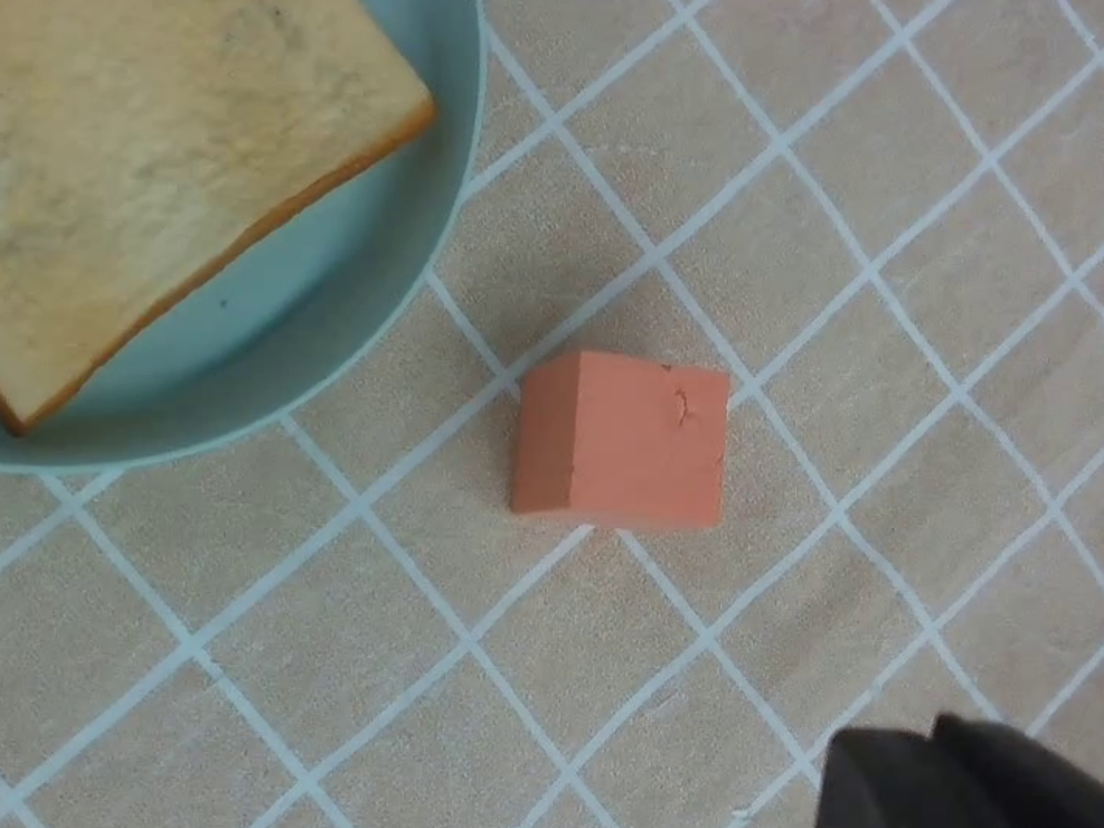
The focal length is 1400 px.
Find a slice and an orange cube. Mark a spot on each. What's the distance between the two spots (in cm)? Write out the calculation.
Slice: at (69, 87), depth ≈ 28.7 cm
Orange cube: at (620, 445), depth ≈ 30.0 cm
Difference in the image plane ≈ 13.6 cm
Depth difference = 30.0 − 28.7 = 1.3 cm
Total distance = √(difference in the image plane² + depth difference²) = √(13.6² + 1.3²) = 13.7 cm
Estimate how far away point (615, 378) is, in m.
0.301
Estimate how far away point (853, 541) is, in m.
0.353
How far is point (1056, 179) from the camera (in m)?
0.377
